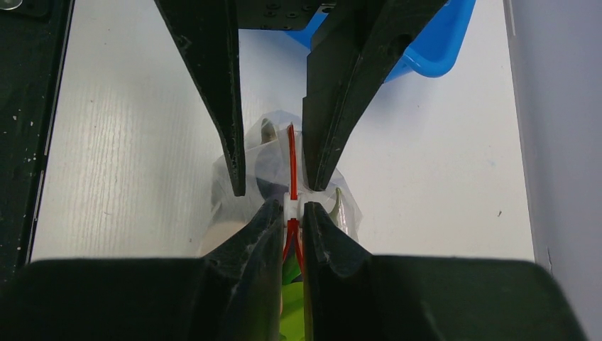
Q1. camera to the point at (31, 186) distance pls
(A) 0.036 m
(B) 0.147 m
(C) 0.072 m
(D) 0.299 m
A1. (D)

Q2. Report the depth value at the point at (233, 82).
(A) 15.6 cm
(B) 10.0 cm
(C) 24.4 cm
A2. (B)

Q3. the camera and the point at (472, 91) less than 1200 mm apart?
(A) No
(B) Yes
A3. (B)

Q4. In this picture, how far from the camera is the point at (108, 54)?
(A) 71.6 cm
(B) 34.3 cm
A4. (B)

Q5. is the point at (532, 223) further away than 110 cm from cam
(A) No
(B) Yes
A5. (A)

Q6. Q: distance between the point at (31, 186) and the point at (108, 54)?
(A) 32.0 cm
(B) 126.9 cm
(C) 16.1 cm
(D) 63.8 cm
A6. (C)

